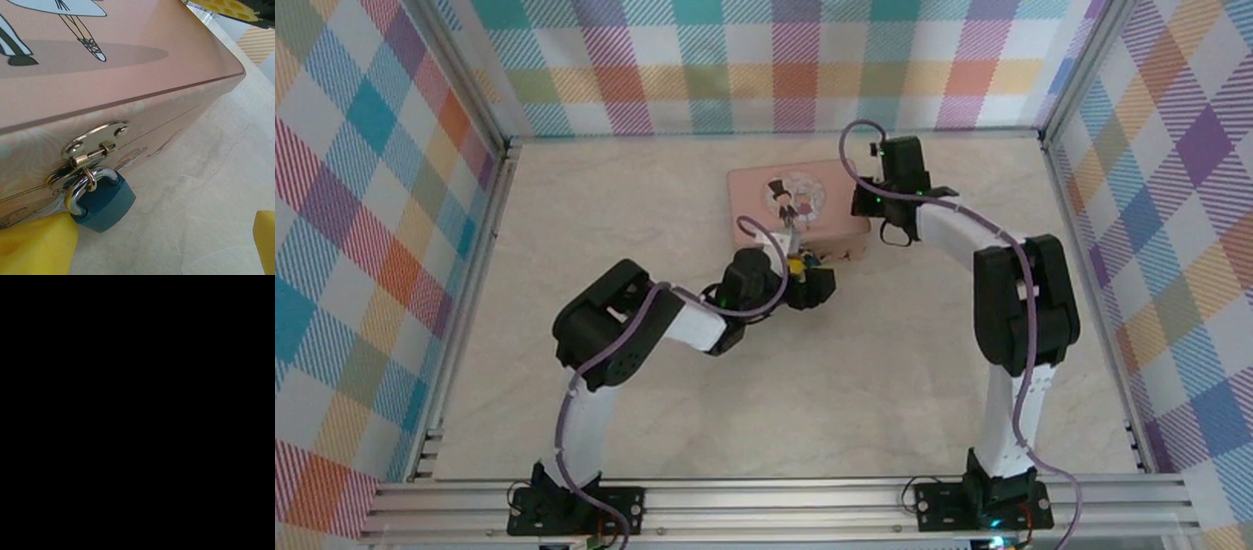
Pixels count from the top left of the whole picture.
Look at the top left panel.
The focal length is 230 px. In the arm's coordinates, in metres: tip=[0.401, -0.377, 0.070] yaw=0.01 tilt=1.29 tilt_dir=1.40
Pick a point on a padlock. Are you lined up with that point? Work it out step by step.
Padlock: at (105, 201)
Going straight down, the gripper lands at: (119, 255)
Gap right in the picture ≈ -0.026 m
Gap up in the picture ≈ 0.004 m
Picture right, in the arm's axes = (cos(yaw), sin(yaw)) = (cos(0.01), sin(0.01)) = (1.000, 0.010)
Picture up, in the arm's axes = (-sin(yaw), cos(yaw)) = (-0.010, 1.000)
Move = gap right · picture right + gap up · picture up = -0.026 · (1.000, 0.010) + 0.004 · (-0.010, 1.000) = (-0.026, 0.004) m
Target = tip + move = (0.401, -0.377) + (-0.026, 0.004) = (0.375, -0.373) m
Distance to move = √((-0.026)² + 0.004²) = 0.026 m
Lined up (within 0.02 m)? 0.026 ≥ 0.02, so no
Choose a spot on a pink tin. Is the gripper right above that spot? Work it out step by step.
Pink tin: at (156, 57)
Going straight down, the gripper lands at: (119, 255)
Gap right in the picture ≈ -0.030 m (measured in the arm's xy plane; from this camera angle, the point appears right of the landing spot)
Gap up in the picture ≈ 0.046 m
Picture right, in the arm's axes = (cos(yaw), sin(yaw)) = (cos(0.01), sin(0.01)) = (1.000, 0.010)
Picture up, in the arm's axes = (-sin(yaw), cos(yaw)) = (-0.010, 1.000)
Move = gap right · picture right + gap up · picture up = -0.030 · (1.000, 0.010) + 0.046 · (-0.010, 1.000) = (-0.030, 0.046) m
Target = tip + move = (0.401, -0.377) + (-0.030, 0.046) = (0.371, -0.331) m
Distance to move = √((-0.030)² + 0.046²) = 0.055 m
Lined up (within 0.02 m)? 0.055 ≥ 0.02, so no
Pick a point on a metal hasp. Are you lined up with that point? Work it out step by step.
Metal hasp: at (95, 146)
Going straight down, the gripper lands at: (119, 255)
Gap right in the picture ≈ -0.040 m
Gap up in the picture ≈ 0.006 m
Picture right, in the arm's axes = (cos(yaw), sin(yaw)) = (cos(0.01), sin(0.01)) = (1.000, 0.010)
Picture up, in the arm's axes = (-sin(yaw), cos(yaw)) = (-0.010, 1.000)
Move = gap right · picture right + gap up · picture up = -0.040 · (1.000, 0.010) + 0.006 · (-0.010, 1.000) = (-0.040, 0.006) m
Target = tip + move = (0.401, -0.377) + (-0.040, 0.006) = (0.361, -0.371) m
Distance to move = √((-0.040)² + 0.006²) = 0.040 m
Lined up (within 0.02 m)? 0.040 ≥ 0.02, so no
